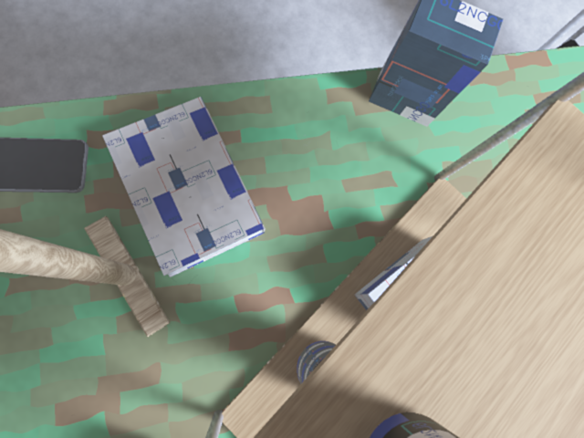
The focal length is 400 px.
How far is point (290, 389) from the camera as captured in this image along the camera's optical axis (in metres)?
0.494

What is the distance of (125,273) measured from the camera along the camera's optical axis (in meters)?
0.463

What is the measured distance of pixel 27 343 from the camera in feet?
1.604

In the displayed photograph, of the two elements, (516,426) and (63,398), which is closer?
(516,426)

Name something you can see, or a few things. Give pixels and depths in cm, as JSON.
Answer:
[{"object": "book", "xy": [183, 186], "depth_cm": 50.9}, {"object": "box", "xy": [435, 58], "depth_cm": 45.9}]

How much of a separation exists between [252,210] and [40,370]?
1.048ft

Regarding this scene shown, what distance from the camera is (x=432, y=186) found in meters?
0.564

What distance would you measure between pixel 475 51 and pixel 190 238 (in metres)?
0.390

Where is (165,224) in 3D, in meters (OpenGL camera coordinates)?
(-0.156, -0.006, -0.497)

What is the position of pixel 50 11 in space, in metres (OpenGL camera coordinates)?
(-0.867, 0.745, -1.444)

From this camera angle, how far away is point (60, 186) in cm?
52.1

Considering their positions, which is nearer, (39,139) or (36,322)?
(36,322)

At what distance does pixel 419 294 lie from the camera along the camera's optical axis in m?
0.300

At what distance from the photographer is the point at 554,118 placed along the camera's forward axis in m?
0.340

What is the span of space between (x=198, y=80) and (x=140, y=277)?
1.106 m

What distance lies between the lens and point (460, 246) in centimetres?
31.0

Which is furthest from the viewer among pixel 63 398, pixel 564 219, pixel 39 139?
pixel 39 139

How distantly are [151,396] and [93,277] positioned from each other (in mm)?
192
